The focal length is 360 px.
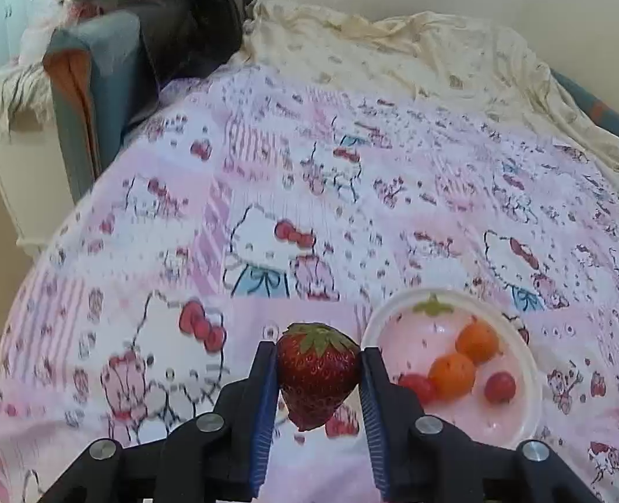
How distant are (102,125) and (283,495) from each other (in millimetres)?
446

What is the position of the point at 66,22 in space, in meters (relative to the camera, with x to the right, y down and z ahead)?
(-0.511, -0.485, 0.506)

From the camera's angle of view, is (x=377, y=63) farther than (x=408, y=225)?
Yes

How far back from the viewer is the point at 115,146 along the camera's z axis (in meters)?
0.426

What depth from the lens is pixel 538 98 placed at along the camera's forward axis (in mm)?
1074

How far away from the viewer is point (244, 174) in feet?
1.429

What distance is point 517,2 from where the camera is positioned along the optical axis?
115.8cm

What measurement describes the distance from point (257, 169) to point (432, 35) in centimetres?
114.1

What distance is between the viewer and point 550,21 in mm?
1114

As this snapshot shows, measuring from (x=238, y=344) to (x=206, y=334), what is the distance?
2.7cm

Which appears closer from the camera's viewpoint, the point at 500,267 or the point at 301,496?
the point at 301,496

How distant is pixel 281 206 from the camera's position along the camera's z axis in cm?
42.1

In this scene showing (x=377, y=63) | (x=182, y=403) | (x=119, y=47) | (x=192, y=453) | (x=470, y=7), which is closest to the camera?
(x=192, y=453)

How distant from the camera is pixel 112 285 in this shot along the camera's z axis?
0.275 metres

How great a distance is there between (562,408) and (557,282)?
18.8 centimetres

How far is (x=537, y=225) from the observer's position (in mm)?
509

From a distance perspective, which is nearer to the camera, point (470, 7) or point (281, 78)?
point (281, 78)

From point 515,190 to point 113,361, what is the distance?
0.650 meters

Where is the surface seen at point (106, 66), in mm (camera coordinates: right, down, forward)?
(-248, -228, 346)

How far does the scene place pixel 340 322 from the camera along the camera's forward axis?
317mm

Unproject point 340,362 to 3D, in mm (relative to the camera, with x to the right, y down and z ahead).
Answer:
(10, 35, 110)

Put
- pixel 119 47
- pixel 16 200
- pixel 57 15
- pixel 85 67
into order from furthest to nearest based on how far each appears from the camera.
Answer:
pixel 16 200 > pixel 57 15 > pixel 119 47 > pixel 85 67

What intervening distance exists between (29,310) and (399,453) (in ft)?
1.018
